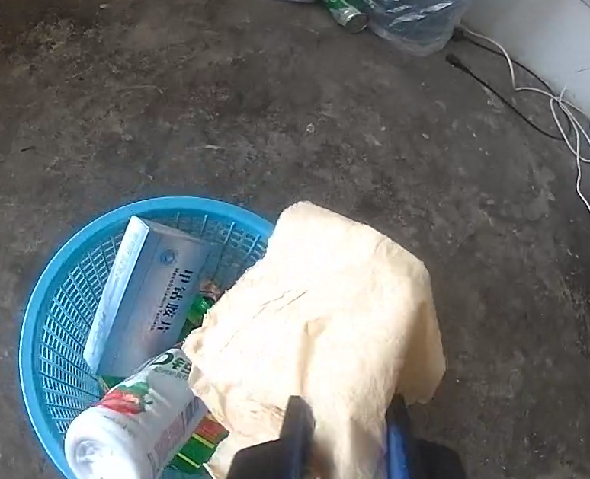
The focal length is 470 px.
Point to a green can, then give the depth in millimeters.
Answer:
(345, 7), 823 millimeters

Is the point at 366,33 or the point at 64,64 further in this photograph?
the point at 366,33

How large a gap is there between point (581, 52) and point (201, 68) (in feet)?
2.930

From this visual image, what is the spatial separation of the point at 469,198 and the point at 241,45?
472mm

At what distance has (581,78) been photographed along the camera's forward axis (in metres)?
0.990

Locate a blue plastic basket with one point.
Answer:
[56,314]

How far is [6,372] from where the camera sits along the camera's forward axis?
447 millimetres

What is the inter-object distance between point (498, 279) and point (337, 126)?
36.2 centimetres

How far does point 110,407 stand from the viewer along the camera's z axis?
0.818ft

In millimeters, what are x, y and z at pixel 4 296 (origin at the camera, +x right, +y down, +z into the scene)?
(-351, 56, 481)

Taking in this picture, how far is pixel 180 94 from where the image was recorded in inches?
26.64

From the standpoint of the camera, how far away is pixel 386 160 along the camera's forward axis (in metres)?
0.741

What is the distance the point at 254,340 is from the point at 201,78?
25.78 inches

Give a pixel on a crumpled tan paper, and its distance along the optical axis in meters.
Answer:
[330, 330], 0.118 meters

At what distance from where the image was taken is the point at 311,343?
118 mm

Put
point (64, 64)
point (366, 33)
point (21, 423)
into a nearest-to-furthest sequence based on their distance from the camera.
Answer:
point (21, 423), point (64, 64), point (366, 33)

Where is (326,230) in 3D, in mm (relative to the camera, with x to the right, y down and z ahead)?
(9, -3, 141)

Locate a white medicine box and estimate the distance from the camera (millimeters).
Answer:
[143,292], 342 millimeters

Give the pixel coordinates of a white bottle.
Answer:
[124,444]

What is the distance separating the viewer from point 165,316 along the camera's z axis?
364 millimetres

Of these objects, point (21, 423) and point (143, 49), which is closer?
point (21, 423)

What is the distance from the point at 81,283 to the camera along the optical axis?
0.341 meters
